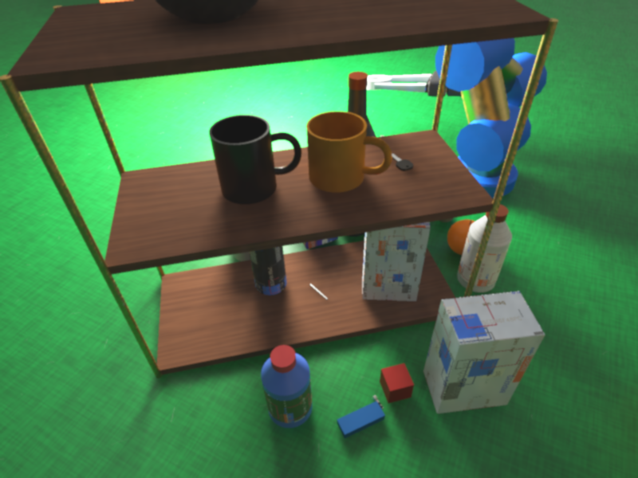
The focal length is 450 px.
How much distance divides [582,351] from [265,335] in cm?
47.3

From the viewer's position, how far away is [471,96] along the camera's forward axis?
857mm

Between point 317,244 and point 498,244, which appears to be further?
point 317,244

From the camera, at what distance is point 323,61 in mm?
1501

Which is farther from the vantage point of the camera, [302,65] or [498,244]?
[302,65]

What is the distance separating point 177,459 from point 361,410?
0.243m

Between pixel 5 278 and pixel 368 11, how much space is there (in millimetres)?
770

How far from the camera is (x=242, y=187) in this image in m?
0.554

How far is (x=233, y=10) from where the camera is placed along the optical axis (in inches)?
16.27

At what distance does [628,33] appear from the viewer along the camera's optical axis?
1.618 metres

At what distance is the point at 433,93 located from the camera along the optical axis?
3.181 feet

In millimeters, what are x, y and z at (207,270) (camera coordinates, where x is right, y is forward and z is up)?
(-196, 787, -56)

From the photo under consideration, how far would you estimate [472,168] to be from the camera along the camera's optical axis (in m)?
0.918

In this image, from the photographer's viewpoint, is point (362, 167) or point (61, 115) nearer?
point (362, 167)

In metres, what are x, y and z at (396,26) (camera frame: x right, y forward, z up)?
(0.072, 0.411, 0.196)

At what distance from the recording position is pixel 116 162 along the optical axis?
62.0cm

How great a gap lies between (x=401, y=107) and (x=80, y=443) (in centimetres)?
106.8
